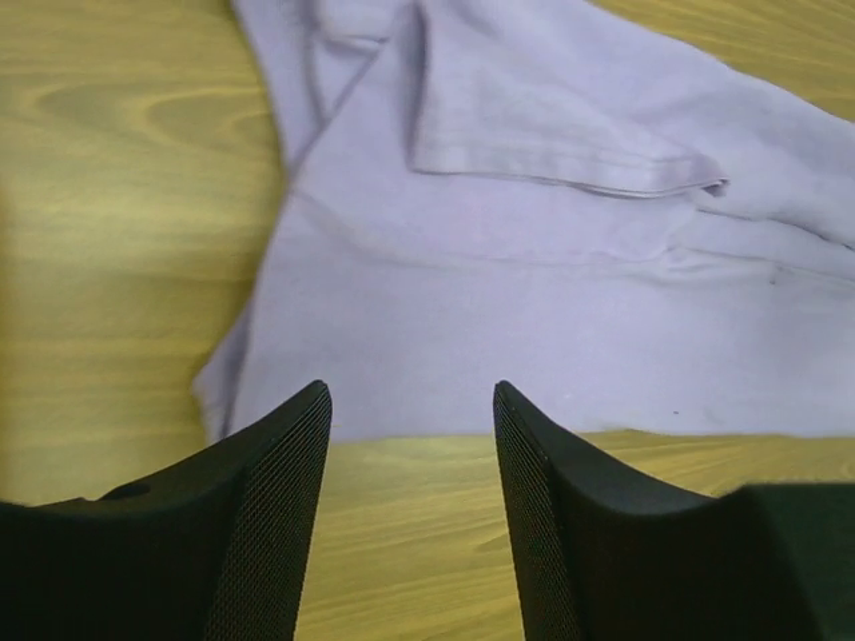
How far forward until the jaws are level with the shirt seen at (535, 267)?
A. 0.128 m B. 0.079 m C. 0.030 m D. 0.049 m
A
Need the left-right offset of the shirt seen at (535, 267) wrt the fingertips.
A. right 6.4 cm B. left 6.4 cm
A
